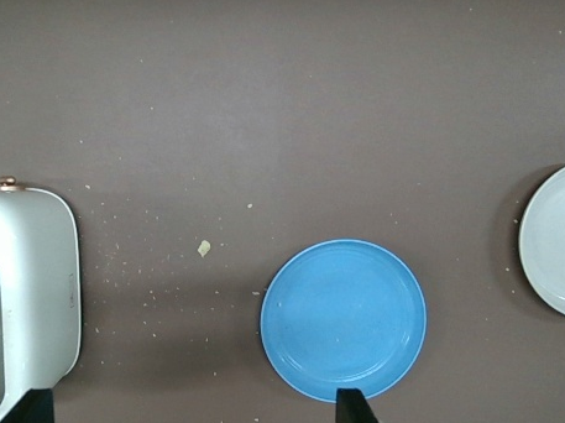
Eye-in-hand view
(1) Would lifting the toaster straight up in the picture leave it on the right side of the image?
1) no
2) yes
Solution: 1
(2) If the robot kept only the right half of the image, would the toaster still be visible?
1) no
2) yes
Solution: 1
